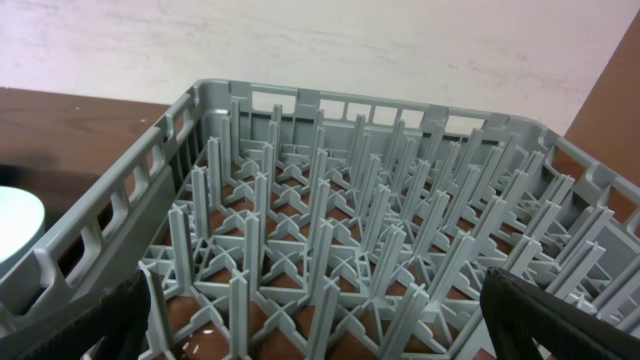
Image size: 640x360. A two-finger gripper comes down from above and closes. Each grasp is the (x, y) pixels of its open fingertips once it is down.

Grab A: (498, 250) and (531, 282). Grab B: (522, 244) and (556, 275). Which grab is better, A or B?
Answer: A

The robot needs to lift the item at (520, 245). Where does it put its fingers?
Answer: [[491, 247], [542, 285]]

